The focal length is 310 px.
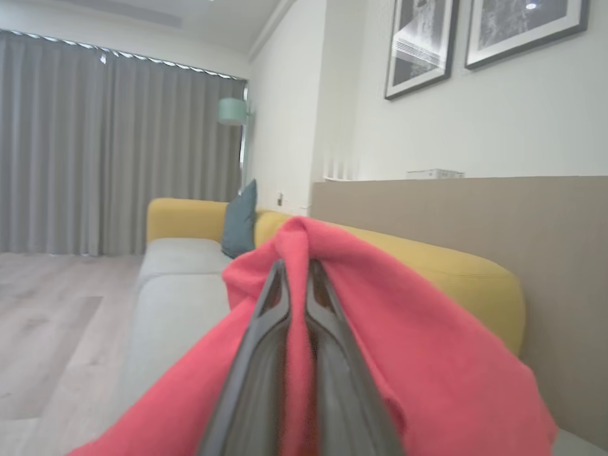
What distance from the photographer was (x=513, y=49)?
3.565ft

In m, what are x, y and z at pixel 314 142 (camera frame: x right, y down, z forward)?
(0.064, -0.523, 1.916)

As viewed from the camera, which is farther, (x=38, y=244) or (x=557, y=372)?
(x=38, y=244)

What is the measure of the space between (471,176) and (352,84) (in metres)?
1.083

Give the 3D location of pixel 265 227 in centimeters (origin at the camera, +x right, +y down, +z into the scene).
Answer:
(-21.5, -0.4, 174.9)

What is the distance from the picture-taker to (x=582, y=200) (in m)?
0.683

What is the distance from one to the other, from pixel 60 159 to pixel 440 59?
3354 mm

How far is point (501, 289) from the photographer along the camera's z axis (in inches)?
27.20

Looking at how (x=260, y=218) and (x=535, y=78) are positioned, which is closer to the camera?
(x=535, y=78)

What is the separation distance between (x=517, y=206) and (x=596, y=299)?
27.7 cm

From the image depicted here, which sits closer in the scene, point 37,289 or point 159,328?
point 159,328

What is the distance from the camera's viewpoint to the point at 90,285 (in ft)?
7.178

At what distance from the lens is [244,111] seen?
10.235ft

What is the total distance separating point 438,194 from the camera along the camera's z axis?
105.6cm

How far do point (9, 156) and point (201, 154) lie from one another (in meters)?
1.781

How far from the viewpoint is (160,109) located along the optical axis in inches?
128.73

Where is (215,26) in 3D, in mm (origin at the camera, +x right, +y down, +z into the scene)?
(-857, -1949, 3000)

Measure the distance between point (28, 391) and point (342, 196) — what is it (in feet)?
5.016

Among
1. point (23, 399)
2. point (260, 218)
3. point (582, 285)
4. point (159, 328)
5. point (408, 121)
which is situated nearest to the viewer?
point (582, 285)

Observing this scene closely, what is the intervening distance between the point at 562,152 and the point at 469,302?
0.666 meters

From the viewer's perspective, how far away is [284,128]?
240.0 cm

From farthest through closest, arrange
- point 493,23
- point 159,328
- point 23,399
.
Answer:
point 493,23
point 23,399
point 159,328

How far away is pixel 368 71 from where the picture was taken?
1.912m
